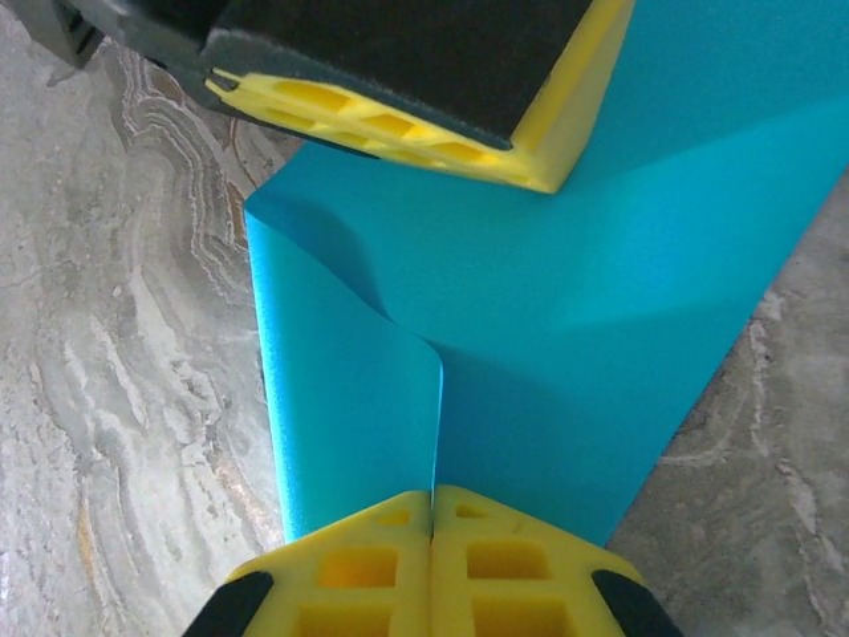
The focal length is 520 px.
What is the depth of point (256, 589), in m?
0.060
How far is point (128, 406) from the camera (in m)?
0.122
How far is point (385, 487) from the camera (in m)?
0.101
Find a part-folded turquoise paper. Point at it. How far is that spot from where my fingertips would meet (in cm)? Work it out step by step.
Where the fingertips would meet: pixel (432, 515), depth: about 9.3 cm
Part-folded turquoise paper: pixel (518, 344), depth: about 9.9 cm
Ahead = object depth - fingertip depth = 9.9 - 9.3 = 0.6 cm
Right of the fingertips: about 1.6 cm
Down from the fingertips: about -3.1 cm
Straight-line distance = sqrt(ahead^2 + right^2 + down^2) = sqrt(0.6^2 + 1.6^2 + (-3.1)^2) = 3.5 cm
